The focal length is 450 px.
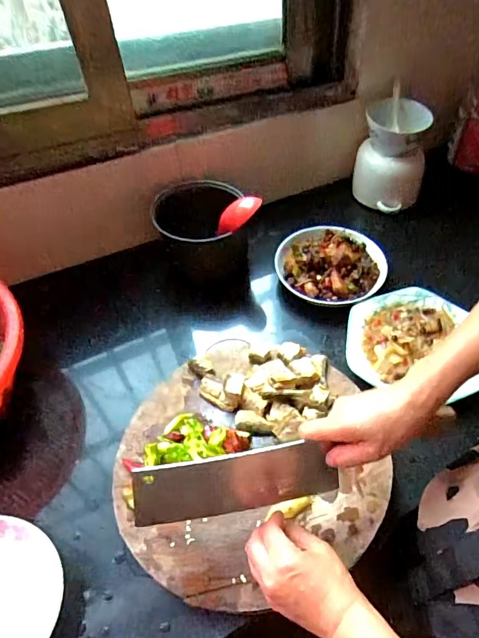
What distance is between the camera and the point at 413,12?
29.79 inches

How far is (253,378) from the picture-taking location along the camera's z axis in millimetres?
570

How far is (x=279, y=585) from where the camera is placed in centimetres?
36.3

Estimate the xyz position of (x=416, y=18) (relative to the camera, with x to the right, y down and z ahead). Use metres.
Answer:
(0.301, -0.484, 0.767)

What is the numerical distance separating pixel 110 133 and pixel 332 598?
0.637 metres

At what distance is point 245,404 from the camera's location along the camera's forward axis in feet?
1.797

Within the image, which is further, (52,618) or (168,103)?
(168,103)

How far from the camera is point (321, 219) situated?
98.1 centimetres

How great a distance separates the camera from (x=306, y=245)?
2.496 ft

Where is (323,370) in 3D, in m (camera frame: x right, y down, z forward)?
(0.115, 0.071, 0.575)

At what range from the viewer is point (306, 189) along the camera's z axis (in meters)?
0.901

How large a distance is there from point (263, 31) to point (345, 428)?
644 mm

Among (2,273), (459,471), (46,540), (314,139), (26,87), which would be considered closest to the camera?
(459,471)

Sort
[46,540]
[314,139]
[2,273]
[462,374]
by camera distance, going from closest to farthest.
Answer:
[462,374]
[46,540]
[2,273]
[314,139]

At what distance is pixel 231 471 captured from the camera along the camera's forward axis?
1.360ft

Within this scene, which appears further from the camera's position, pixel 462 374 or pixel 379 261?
pixel 379 261

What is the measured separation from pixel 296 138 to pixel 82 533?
67.7cm

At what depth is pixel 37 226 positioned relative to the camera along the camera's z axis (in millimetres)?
730

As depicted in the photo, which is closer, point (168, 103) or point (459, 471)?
point (459, 471)

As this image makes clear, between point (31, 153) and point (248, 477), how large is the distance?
0.506 meters

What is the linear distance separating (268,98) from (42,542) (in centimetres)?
69.2

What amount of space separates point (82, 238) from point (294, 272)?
0.326 metres

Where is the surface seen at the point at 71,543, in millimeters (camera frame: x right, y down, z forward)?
(-170, 242, 494)
